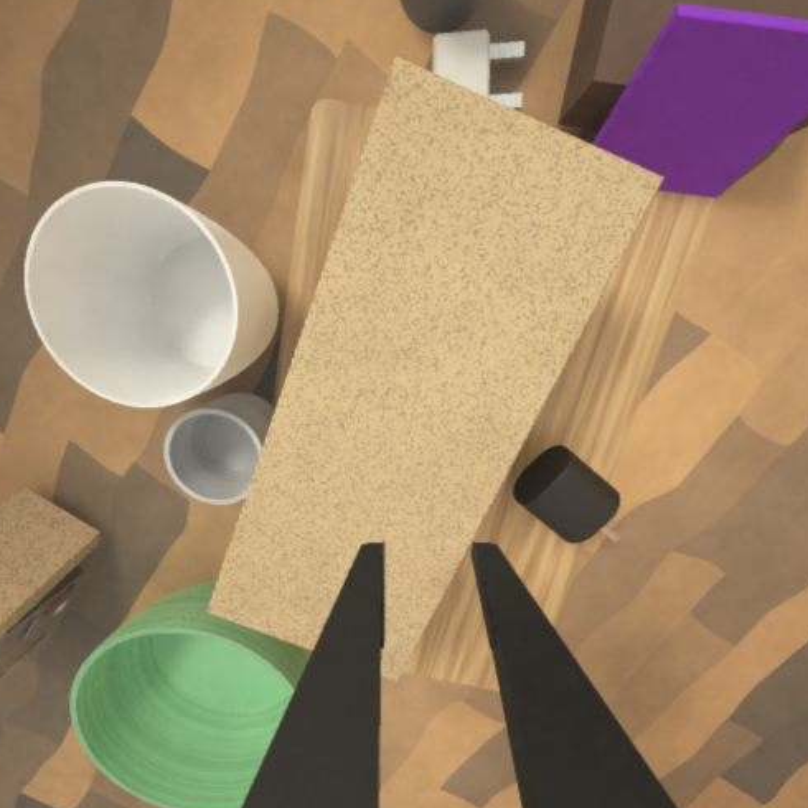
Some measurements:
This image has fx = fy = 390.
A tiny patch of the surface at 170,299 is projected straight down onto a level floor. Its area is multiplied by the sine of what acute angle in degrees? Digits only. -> 90
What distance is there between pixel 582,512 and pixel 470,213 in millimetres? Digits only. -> 178
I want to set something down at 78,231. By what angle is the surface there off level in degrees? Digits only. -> 89
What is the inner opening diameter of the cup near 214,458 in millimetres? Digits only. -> 52
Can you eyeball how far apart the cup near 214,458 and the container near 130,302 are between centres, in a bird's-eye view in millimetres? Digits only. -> 85
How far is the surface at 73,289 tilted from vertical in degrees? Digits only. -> 2
